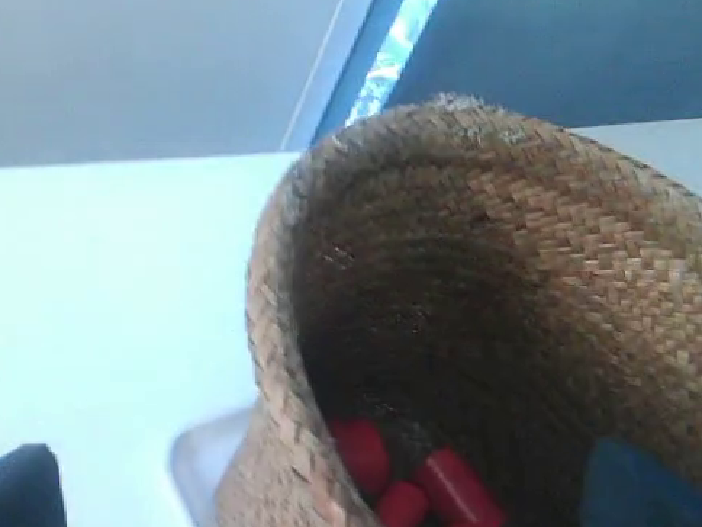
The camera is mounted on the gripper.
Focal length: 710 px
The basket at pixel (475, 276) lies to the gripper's right.
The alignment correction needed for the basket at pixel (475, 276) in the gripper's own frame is 8.9 cm to the right and 5.7 cm down.
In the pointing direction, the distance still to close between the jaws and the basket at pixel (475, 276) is 28.6 cm.
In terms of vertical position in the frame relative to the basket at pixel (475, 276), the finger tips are further down.
